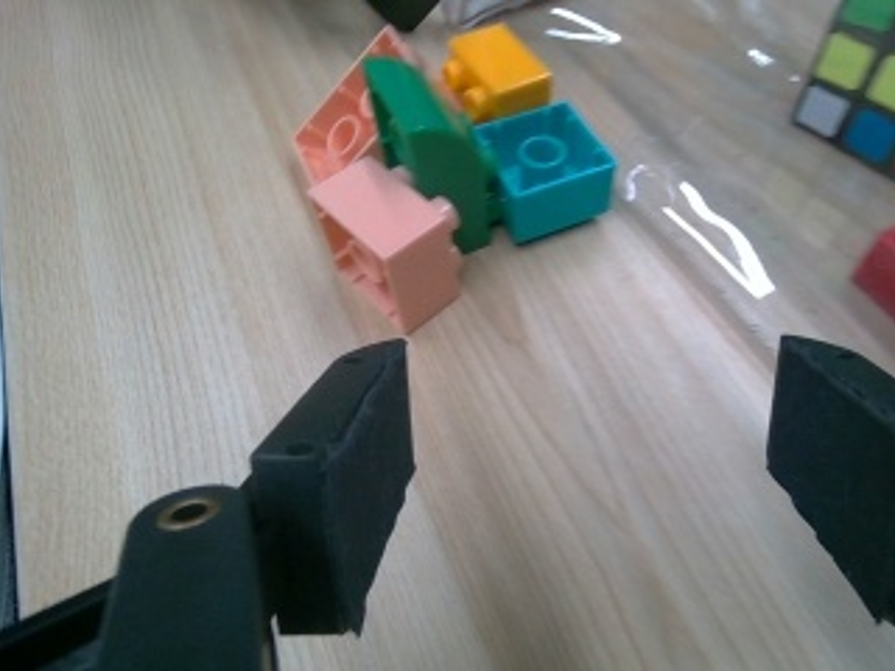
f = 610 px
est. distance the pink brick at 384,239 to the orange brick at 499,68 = 7 centimetres
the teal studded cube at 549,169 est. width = 3 centimetres
